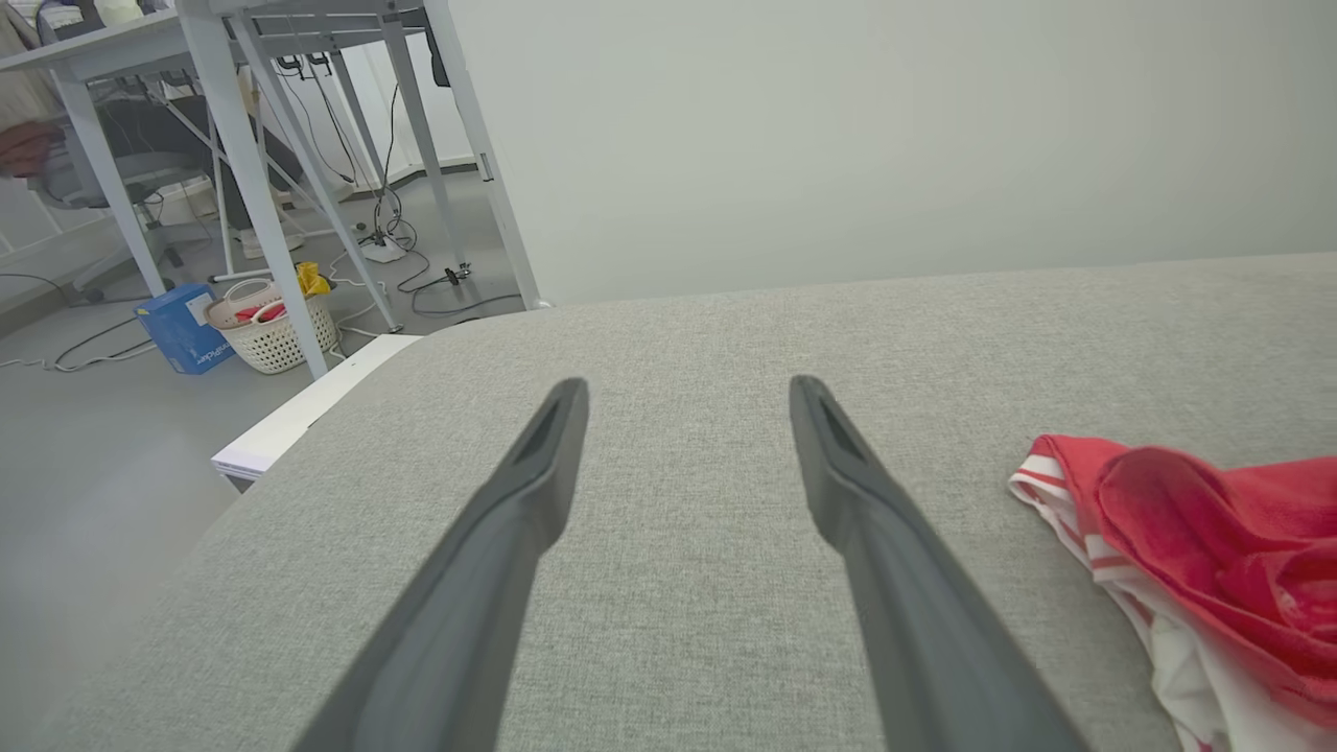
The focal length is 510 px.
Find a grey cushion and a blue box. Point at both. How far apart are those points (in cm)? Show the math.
Grey cushion: at (694, 649), depth ≈ 18.9 cm
Blue box: at (188, 341), depth ≈ 133.2 cm
Difference in the image plane ≈ 132.0 cm
Depth difference = 133.2 − 18.9 = 114.3 cm
Distance = √(difference in the image plane² + depth difference²) = √(132.0² + 114.3²) = 174.6 cm
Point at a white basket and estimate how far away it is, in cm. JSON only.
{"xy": [262, 343], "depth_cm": 123.0}
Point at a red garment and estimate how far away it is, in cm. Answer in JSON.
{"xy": [1227, 531], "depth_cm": 15.0}
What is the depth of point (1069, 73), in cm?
47.2
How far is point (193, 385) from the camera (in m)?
1.384
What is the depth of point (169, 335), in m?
1.309
